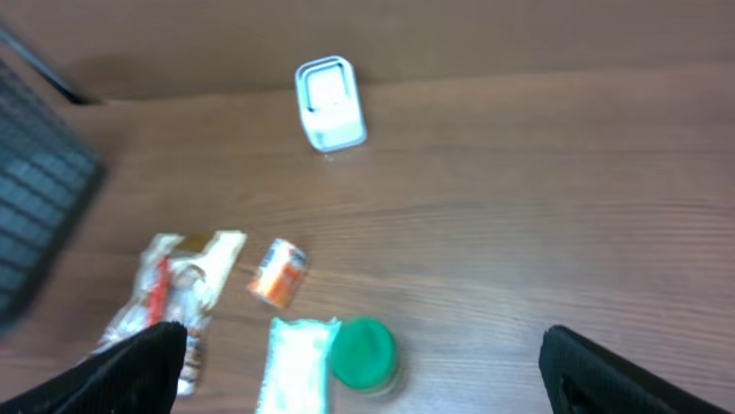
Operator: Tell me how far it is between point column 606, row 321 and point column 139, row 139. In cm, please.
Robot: about 86 cm
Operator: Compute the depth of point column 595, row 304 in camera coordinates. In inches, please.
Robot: about 16 in
